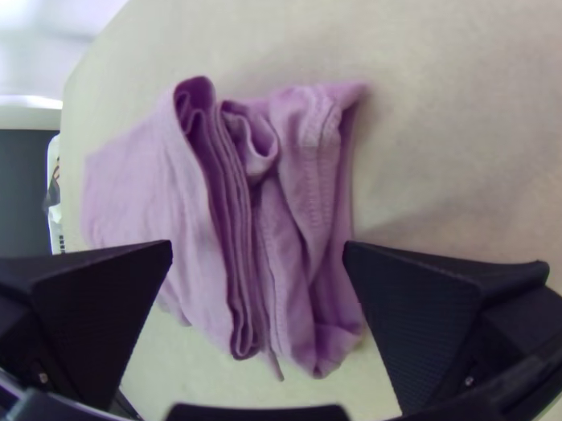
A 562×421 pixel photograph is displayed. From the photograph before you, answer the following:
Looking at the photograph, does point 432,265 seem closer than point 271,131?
Yes

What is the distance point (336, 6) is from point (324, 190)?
0.092 m

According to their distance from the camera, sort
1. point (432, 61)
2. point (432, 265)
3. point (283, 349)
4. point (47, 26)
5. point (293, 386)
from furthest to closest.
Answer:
point (47, 26), point (293, 386), point (283, 349), point (432, 61), point (432, 265)

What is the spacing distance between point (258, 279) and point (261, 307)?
1.4 cm

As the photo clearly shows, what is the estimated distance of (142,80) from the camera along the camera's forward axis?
221mm

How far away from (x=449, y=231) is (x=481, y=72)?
6.5 centimetres

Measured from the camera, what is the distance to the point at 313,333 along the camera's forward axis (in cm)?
11.1

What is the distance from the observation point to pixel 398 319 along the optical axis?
0.073 meters

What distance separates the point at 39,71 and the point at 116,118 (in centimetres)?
62.2

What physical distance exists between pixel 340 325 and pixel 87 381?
0.322 ft

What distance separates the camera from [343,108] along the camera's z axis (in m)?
0.104

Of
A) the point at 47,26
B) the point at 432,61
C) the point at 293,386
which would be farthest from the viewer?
the point at 47,26

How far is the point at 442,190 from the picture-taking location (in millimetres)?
96

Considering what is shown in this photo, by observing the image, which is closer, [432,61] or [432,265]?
[432,265]

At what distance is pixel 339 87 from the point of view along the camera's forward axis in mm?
103

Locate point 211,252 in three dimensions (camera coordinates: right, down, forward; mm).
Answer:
(-29, 18, 112)

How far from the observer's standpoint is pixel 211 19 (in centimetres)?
15.8

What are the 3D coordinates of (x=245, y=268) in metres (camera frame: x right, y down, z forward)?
(-0.015, 0.025, 0.116)

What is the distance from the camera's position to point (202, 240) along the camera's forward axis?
0.111 metres

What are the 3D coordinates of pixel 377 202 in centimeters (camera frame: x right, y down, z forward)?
(4.1, -0.3, 11.3)

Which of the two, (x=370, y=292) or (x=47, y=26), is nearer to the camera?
(x=370, y=292)

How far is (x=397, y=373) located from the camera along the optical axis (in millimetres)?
72

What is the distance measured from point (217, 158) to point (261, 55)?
0.260ft
